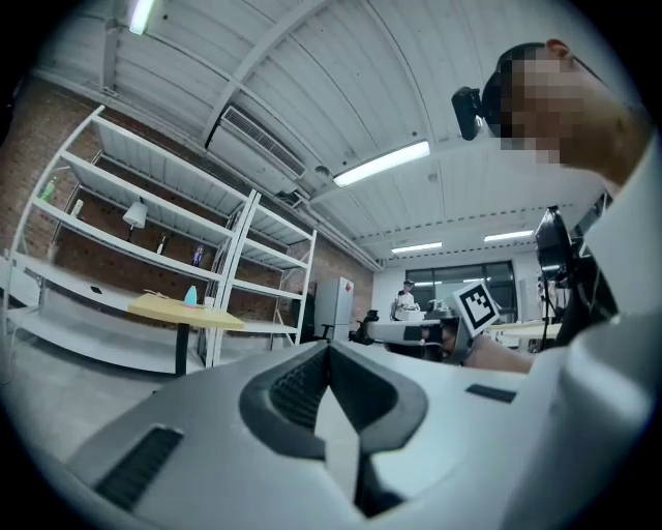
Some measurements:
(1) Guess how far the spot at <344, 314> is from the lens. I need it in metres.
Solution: Its depth is about 2.78 meters.
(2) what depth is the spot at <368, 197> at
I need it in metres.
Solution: Maybe 2.62 meters.
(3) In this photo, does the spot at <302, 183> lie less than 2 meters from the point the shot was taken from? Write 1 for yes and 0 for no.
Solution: 0
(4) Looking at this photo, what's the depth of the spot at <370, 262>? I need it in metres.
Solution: 4.75 meters.
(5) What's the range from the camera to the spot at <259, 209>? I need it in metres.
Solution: 1.56 meters.
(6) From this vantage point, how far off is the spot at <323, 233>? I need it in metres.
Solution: That's 3.34 meters.
